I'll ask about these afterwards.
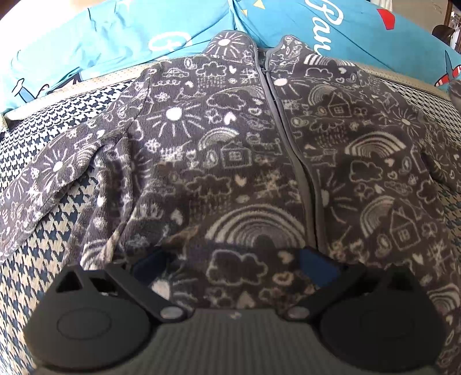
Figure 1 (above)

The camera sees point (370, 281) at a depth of 7.4 centimetres.
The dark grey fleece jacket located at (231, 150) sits 19.1 centimetres from the camera.
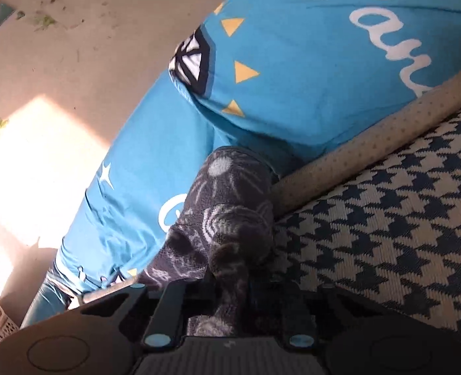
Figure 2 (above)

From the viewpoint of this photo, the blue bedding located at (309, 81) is 17.4 centimetres away.
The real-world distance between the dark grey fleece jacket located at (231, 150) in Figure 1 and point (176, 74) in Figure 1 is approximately 14.4 centimetres.
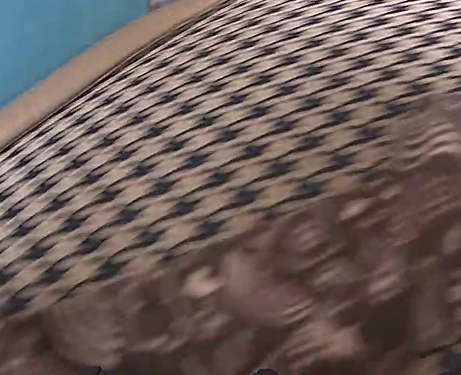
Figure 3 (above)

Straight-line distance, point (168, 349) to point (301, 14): 28.2 centimetres.
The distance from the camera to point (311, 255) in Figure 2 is 14.8 centimetres.
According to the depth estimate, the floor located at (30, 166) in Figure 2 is 66.3 centimetres from the camera.
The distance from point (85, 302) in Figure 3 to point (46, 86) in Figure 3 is 22.4 centimetres.
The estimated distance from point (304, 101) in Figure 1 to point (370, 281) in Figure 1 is 22.3 centimetres.
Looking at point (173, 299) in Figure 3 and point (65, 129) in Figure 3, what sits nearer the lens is point (173, 299) in Figure 3.
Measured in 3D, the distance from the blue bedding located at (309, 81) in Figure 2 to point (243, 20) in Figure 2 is 7.6 centimetres.
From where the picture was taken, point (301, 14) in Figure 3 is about 39.5 centimetres away.
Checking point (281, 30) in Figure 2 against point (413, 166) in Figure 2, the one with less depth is point (413, 166) in Figure 2.
